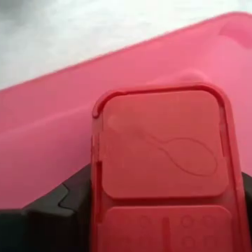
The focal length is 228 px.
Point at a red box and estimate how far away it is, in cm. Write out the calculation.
Pixel: (163, 151)
Opposite edges: (91, 167), (239, 167)
Apparent size = 239 - 91 = 148 px
Real size ≈ 4.9 cm
Depth = focal length × real size / apparent size = 228 × 4.9 / 148 = 7.5 cm
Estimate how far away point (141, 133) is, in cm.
7.8
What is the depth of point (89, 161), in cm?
17.4
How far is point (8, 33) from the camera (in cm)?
17.9
